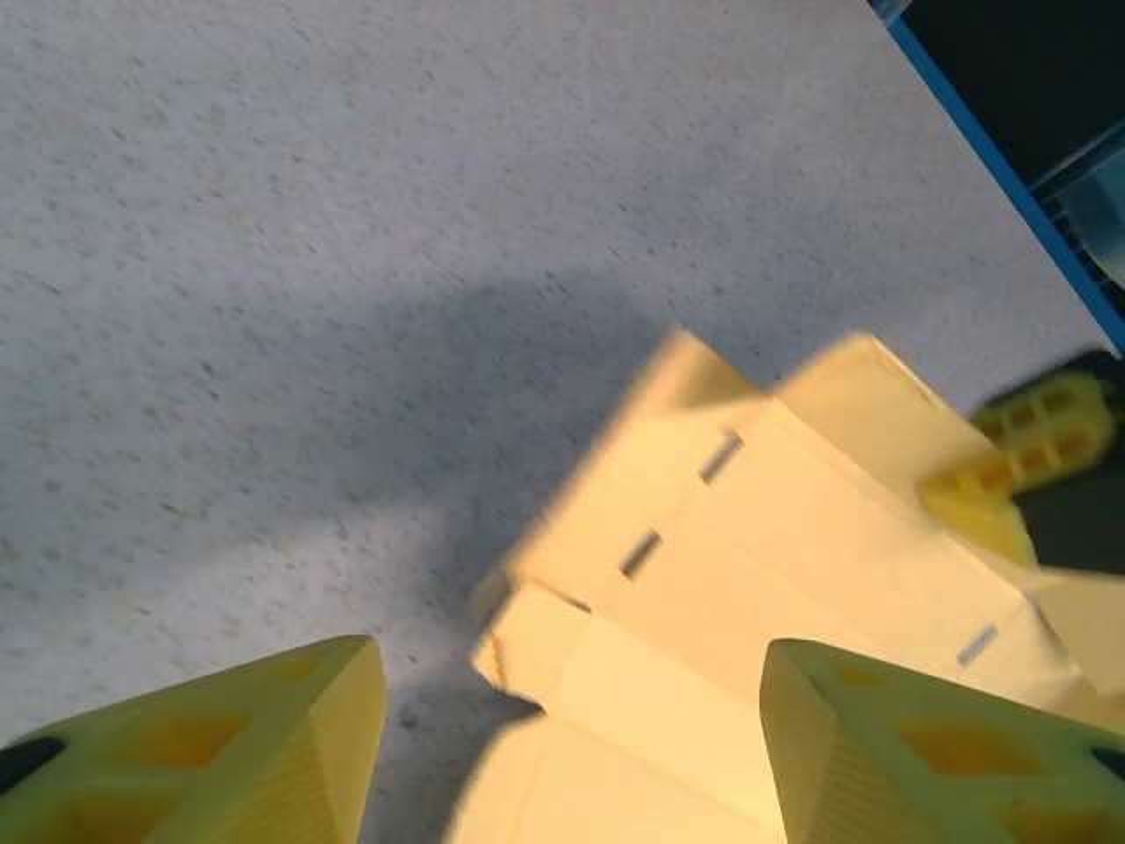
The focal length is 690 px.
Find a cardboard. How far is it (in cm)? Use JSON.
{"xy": [735, 517], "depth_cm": 24.7}
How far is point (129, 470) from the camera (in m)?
0.242
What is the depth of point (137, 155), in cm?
29.4
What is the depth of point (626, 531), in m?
0.242
